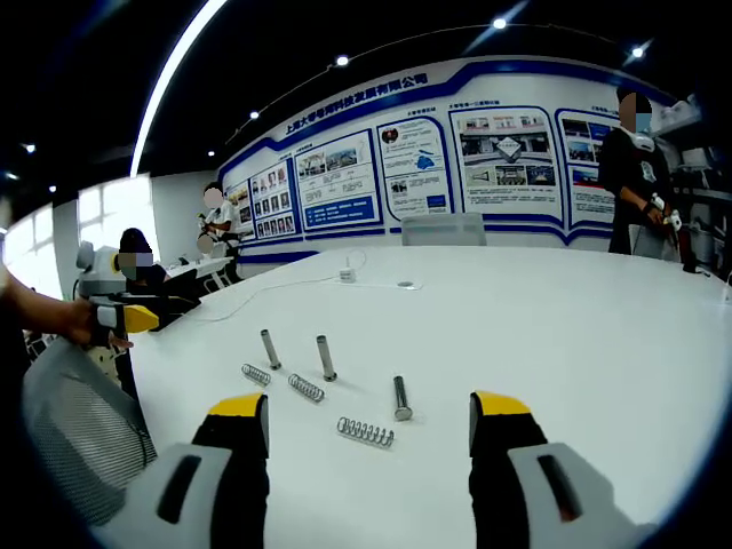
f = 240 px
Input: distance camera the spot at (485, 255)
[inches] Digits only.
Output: 31.9
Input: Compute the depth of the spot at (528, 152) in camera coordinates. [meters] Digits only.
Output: 1.507
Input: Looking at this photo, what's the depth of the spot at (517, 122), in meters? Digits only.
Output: 1.449
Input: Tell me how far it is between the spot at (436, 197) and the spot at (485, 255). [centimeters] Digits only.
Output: 148.3
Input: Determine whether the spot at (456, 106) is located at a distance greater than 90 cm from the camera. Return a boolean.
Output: true
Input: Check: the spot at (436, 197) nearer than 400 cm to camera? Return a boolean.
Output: true
